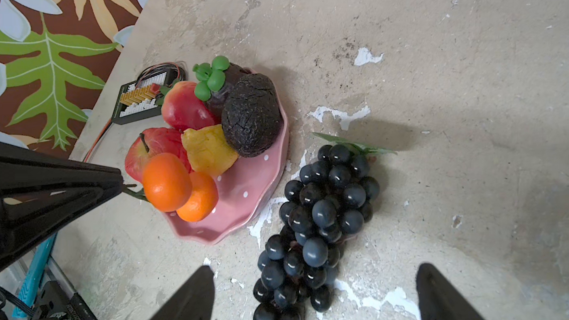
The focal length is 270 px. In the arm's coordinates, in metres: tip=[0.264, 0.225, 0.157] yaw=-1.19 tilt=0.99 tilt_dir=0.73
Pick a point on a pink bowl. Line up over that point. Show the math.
Pink bowl: pixel (246, 184)
Spot straight below the gripper: (399, 272)
Offset right in the image ≈ -0.152 m
Offset up in the image ≈ 0.078 m
Image right, in the arm's axes = (cos(yaw), sin(yaw)) = (cos(-1.19), sin(-1.19)) = (0.372, -0.928)
Image up, in the arm's axes = (-sin(yaw), cos(yaw)) = (0.928, 0.372)
Move = offset right × image right + offset up × image up = -0.152 × (0.372, -0.928) + 0.078 × (0.928, 0.372) = (0.016, 0.170) m
New position = tip + move = (0.264, 0.225) + (0.016, 0.170) = (0.280, 0.395) m
Distance to move = √(0.016² + 0.170²) = 0.171 m
Lined up to begin with (within 0.02 m)? 0.171 ≥ 0.02, so no
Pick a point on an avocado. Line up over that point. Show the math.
Avocado: pixel (252, 120)
Spot straight below the gripper: (399, 272)
Offset right in the image ≈ -0.109 m
Offset up in the image ≈ 0.120 m
Image right, in the arm's axes = (cos(yaw), sin(yaw)) = (cos(-1.19), sin(-1.19)) = (0.372, -0.928)
Image up, in the arm's axes = (-sin(yaw), cos(yaw)) = (0.928, 0.372)
Move = offset right × image right + offset up × image up = -0.109 × (0.372, -0.928) + 0.120 × (0.928, 0.372) = (0.071, 0.146) m
New position = tip + move = (0.264, 0.225) + (0.071, 0.146) = (0.335, 0.371) m
Distance to move = √(0.071² + 0.146²) = 0.162 m
Lined up to begin with (within 0.02 m)? 0.162 ≥ 0.02, so no
